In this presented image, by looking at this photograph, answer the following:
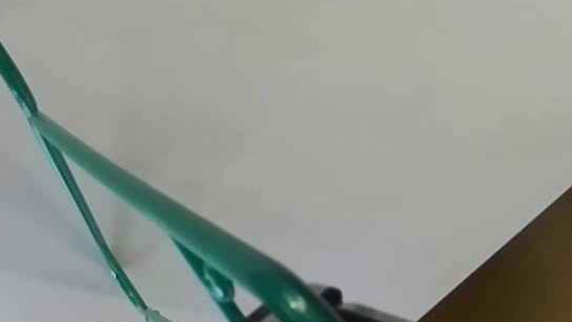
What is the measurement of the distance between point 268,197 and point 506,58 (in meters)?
0.164

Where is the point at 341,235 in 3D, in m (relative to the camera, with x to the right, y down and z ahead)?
(0.039, 0.054, 0.524)

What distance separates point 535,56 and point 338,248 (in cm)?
18.4

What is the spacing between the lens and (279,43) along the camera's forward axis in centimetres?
40.0

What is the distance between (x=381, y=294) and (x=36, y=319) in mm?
276

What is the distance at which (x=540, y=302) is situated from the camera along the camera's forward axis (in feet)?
2.523

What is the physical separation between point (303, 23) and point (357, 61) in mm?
42

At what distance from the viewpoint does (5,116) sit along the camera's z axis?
397mm

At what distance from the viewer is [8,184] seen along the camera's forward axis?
43.3 cm

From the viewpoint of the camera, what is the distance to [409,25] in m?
0.408

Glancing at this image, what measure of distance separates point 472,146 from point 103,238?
0.247 meters

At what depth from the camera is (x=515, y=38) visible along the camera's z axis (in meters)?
0.428

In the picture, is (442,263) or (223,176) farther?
(442,263)

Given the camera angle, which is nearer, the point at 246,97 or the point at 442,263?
the point at 246,97

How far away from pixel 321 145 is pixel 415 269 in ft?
0.538

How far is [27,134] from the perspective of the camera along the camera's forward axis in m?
0.409

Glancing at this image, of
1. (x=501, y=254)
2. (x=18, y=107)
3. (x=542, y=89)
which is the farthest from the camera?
(x=501, y=254)

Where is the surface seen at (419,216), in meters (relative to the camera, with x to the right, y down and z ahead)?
(0.092, 0.041, 0.525)

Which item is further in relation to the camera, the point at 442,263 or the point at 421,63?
the point at 442,263

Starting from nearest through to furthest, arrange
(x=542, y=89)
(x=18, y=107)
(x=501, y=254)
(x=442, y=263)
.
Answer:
1. (x=18, y=107)
2. (x=542, y=89)
3. (x=442, y=263)
4. (x=501, y=254)

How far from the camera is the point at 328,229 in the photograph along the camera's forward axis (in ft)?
1.700

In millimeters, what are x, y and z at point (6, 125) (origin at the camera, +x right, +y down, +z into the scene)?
(-162, -21, 402)

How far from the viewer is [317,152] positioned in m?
0.462
